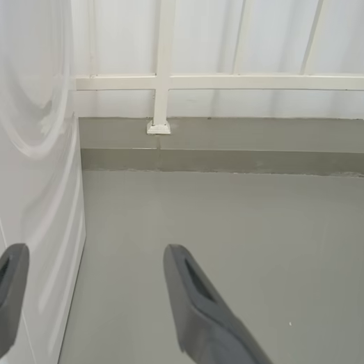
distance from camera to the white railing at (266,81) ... 116 centimetres
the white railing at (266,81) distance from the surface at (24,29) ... 94 centimetres
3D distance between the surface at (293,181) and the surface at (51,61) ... 82 centimetres
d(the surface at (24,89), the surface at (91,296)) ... 43 centimetres
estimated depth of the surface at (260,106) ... 131 centimetres
